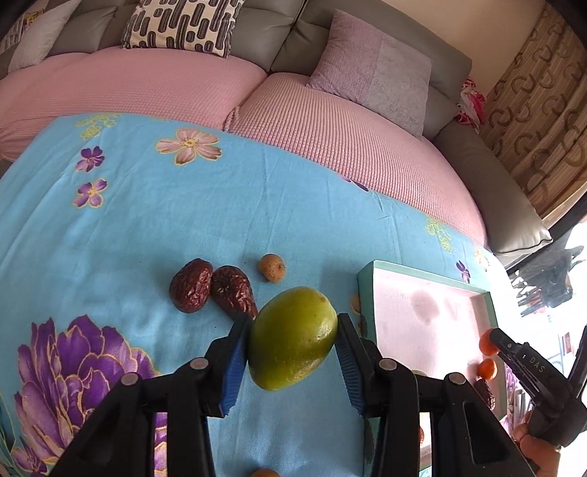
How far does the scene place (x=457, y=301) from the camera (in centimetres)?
30.5

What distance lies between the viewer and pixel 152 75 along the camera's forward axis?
368 mm

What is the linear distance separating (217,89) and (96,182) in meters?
0.346

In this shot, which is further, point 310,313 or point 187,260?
point 187,260

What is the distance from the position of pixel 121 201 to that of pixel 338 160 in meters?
0.346

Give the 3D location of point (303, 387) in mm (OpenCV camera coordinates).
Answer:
(9, 122, 170)

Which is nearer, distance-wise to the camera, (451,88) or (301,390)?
(301,390)

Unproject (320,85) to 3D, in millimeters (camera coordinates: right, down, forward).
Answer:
(77, -432, 576)

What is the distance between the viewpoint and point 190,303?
15.9cm

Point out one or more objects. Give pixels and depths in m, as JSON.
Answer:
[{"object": "green fruit", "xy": [292, 338], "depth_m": 0.091}, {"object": "small brown fruit", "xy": [272, 267], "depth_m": 0.208}]

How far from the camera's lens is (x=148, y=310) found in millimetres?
161

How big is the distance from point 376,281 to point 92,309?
0.941 ft

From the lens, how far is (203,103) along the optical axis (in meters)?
0.378

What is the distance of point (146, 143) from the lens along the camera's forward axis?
24.7 centimetres

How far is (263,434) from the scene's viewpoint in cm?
13.6

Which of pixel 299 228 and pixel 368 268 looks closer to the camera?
pixel 368 268

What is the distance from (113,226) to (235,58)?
71.6cm

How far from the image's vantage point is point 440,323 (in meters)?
0.265
